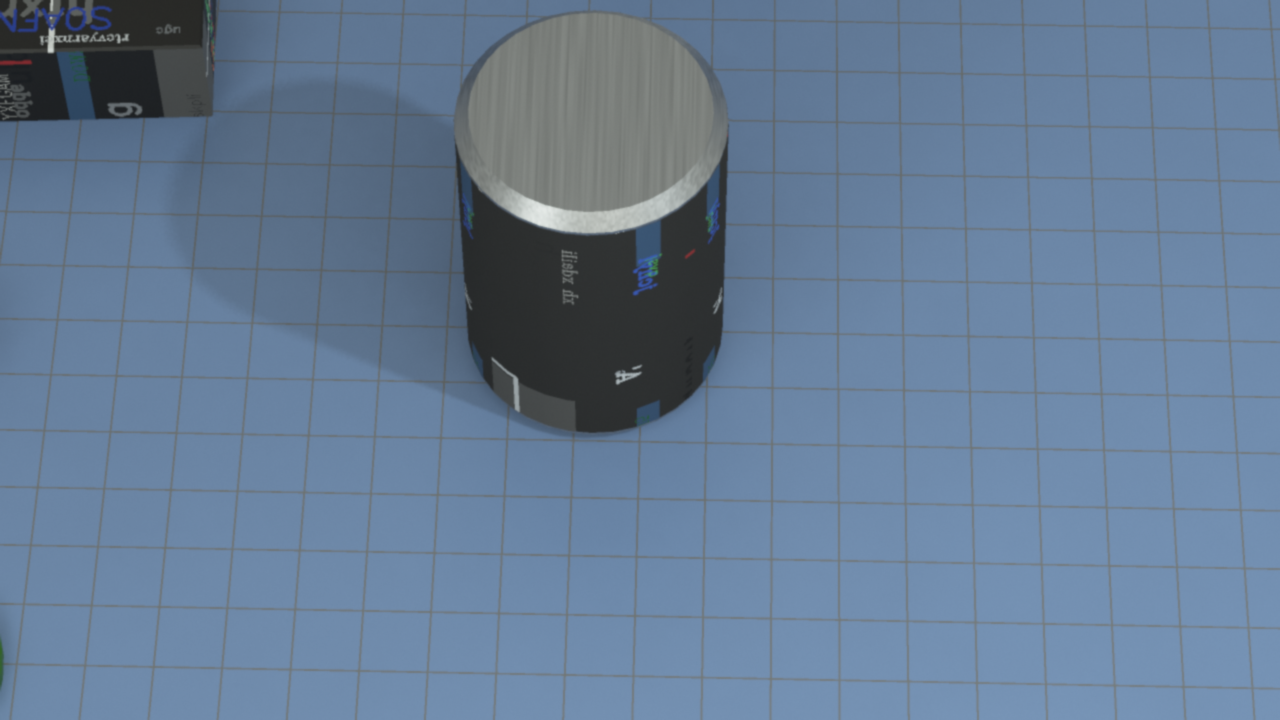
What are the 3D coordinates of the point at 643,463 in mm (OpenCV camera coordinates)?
(1, 30, 1167)

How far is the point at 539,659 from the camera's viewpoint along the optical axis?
1133 mm

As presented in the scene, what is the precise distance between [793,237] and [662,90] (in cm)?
12.0

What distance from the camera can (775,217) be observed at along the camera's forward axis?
3.978ft

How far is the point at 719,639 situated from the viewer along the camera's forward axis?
113.6cm

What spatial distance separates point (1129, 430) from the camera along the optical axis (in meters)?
1.173

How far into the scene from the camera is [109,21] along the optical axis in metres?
1.207

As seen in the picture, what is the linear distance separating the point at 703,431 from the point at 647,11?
5.98 inches

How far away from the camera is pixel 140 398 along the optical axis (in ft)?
3.867

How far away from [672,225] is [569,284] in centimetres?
3.4

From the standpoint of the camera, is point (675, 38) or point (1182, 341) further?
point (1182, 341)

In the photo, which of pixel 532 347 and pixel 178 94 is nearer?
pixel 532 347

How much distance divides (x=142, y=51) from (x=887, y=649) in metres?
0.283

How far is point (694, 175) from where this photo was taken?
108.8cm

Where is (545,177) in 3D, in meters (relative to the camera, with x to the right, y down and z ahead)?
(-0.025, -0.048, 1.086)

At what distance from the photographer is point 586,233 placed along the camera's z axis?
108.1 cm

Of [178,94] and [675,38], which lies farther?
[178,94]

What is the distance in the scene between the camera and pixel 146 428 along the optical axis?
3.850 ft

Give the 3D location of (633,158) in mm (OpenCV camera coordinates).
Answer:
(-2, -54, 1089)

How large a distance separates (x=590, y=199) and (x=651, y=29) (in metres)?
0.059

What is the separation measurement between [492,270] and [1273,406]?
233mm
